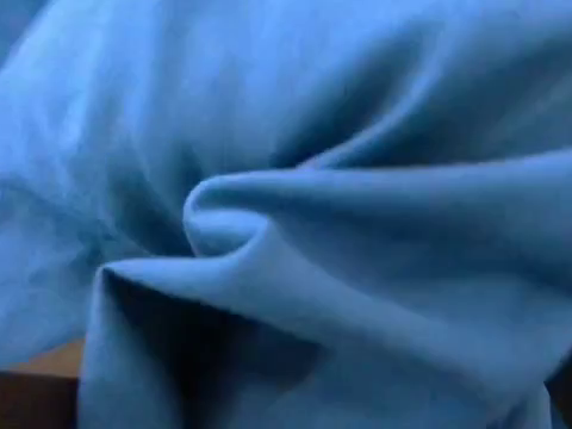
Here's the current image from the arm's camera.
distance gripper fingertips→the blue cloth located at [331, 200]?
2.1 in.
